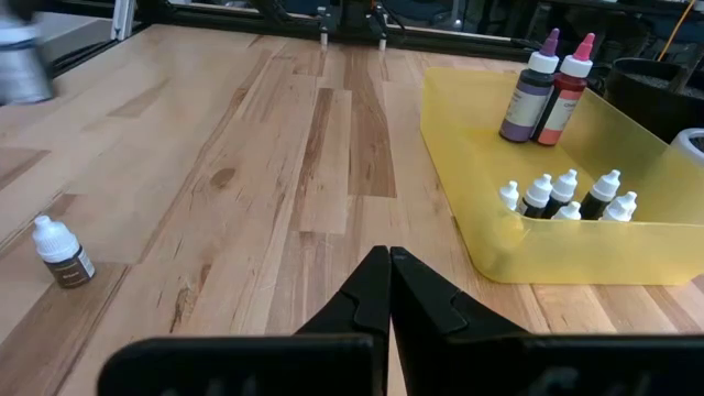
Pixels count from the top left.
Hey, which is nearer the camera, the point at (97, 208) or the point at (349, 70)? Answer in a sentence. Between the point at (97, 208) and the point at (349, 70), the one more in the foreground is the point at (97, 208).
Which is nearest the camera out of the point at (3, 343) and the point at (380, 75)? Answer in a sentence. When the point at (3, 343) and the point at (380, 75) are compared by distance to the camera, the closer is the point at (3, 343).
Range to the translucent yellow tray seen at (550, 248) (cm)? Answer in a sentence. Seen from the camera, the translucent yellow tray seen at (550, 248) lies at a depth of 22.6 centimetres.
Estimate the distance from the camera to the point at (586, 293). Use cm. Answer in a sentence. The range from the camera to the point at (586, 293) is 25.1 centimetres.
